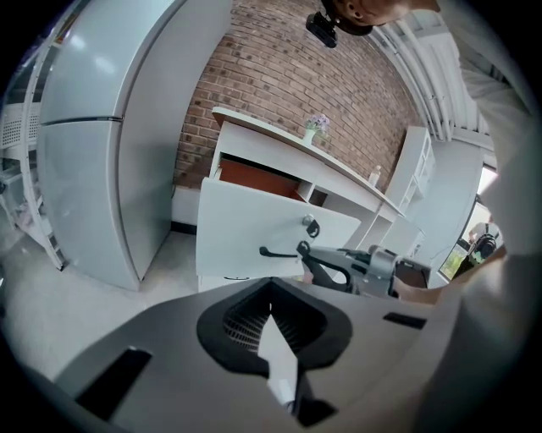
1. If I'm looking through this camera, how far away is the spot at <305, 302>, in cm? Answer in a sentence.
The depth of the spot at <305, 302> is 6.5 cm.
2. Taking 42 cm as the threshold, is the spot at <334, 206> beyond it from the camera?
yes
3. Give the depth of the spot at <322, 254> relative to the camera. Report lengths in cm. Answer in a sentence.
The spot at <322, 254> has a depth from the camera of 17.4 cm.
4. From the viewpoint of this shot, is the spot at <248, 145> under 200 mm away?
no
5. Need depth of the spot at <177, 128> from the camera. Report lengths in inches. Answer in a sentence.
Measured from the camera, the spot at <177, 128> is 20.1 in away.
